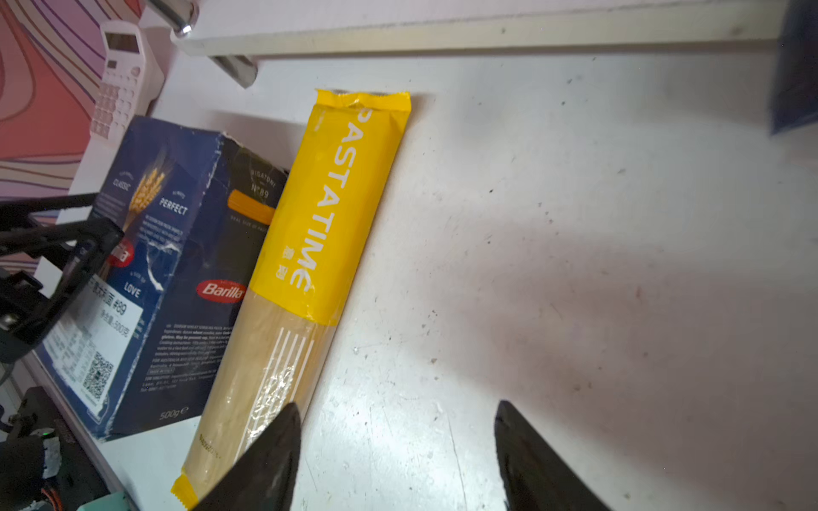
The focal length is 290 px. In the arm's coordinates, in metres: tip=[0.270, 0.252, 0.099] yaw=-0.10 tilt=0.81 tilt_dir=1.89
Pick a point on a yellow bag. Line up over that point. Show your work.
Yellow bag: pixel (330, 197)
Spot straight below the gripper: (446, 380)
Error right in the image ≈ -0.065 m
Error up in the image ≈ 0.108 m
Image right, in the arm's axes = (cos(yaw), sin(yaw)) = (cos(-0.10), sin(-0.10)) = (0.995, -0.100)
Image up, in the arm's axes = (-sin(yaw), cos(yaw)) = (0.100, 0.995)
Move = error right · image right + error up · image up = -0.065 · (0.995, -0.100) + 0.108 · (0.100, 0.995) = (-0.054, 0.114) m
New position = tip + move = (0.270, 0.252) + (-0.054, 0.114) = (0.216, 0.366) m
Length of the move = √((-0.054)² + 0.114²) = 0.126 m
Lined up to begin with (within 0.02 m)? 0.126 ≥ 0.02, so no
